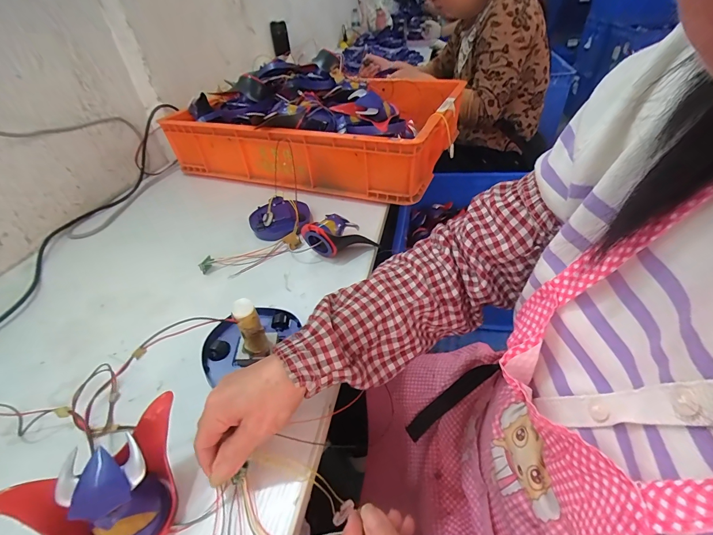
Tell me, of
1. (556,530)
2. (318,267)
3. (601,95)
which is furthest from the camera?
(318,267)

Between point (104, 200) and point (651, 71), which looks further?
point (104, 200)

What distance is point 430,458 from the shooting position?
507 mm

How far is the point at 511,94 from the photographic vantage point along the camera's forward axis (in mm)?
940

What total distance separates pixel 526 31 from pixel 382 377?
95.0 cm

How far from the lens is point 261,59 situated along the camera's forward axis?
1361 mm

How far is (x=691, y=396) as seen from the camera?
164 mm

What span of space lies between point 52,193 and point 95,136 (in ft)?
0.478

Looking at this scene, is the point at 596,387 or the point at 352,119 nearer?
the point at 596,387

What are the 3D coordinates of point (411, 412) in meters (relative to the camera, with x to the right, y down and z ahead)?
(0.092, 0.242, 0.572)

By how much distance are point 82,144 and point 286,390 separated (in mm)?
684

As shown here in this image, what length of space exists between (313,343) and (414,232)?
2.471ft

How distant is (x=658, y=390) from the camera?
0.184m

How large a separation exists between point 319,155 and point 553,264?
18.78 inches

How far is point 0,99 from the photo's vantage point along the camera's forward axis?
531 mm

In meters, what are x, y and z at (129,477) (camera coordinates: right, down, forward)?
(-0.170, 0.157, 0.256)

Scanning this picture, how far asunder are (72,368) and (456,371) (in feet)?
1.677

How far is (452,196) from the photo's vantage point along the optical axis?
1058 millimetres

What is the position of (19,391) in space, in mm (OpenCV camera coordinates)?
(-383, 141, 389)

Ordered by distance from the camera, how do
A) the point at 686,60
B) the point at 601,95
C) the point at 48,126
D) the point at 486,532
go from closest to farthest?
the point at 686,60
the point at 601,95
the point at 486,532
the point at 48,126

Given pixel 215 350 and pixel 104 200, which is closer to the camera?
pixel 215 350

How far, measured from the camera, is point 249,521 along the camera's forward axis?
0.276 m

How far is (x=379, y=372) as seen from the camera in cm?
32.7
